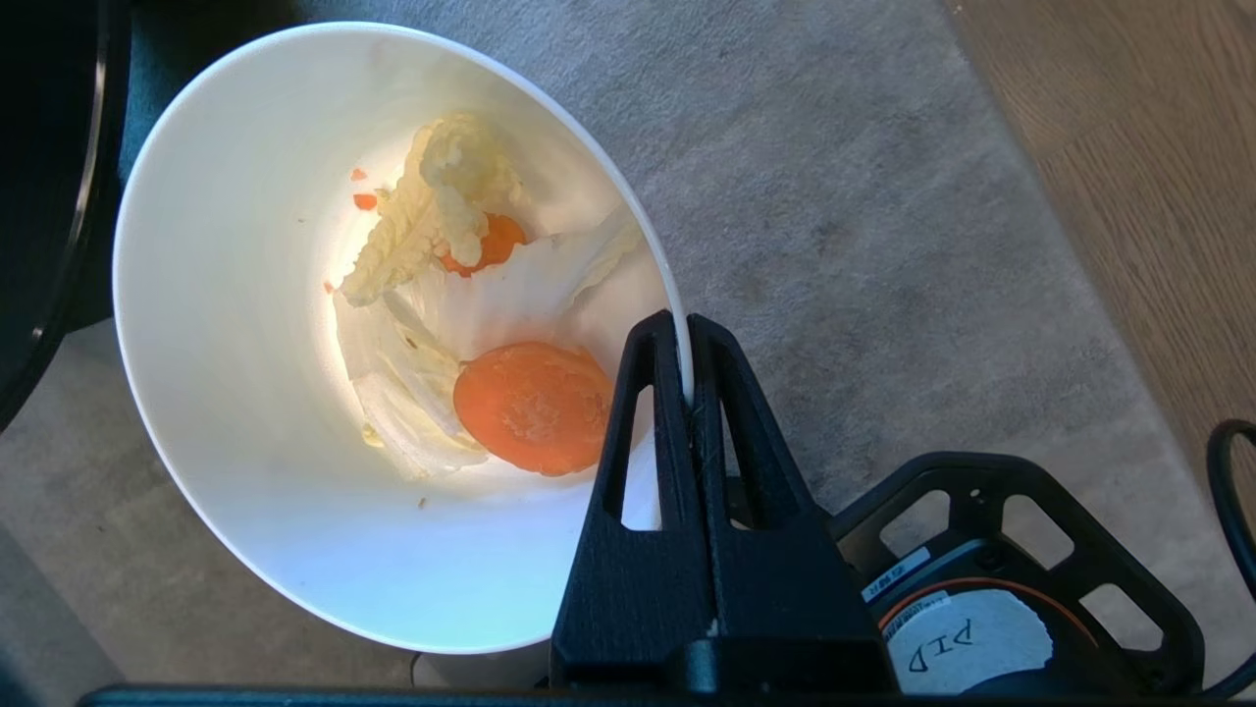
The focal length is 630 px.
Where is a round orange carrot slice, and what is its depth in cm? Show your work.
Pixel: (534, 386)
Edges: (518, 465), (543, 343)
Span in the image = √((543 − 518)² + (465 − 343)²) = 125 px
True span ≈ 3.0 cm
Distance from the camera = focal length × true span ÷ span in the image = 630 × 3.0 ÷ 125 = 15.1 cm
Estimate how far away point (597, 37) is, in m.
0.702
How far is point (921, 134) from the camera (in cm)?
68.4
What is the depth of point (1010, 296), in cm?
71.0
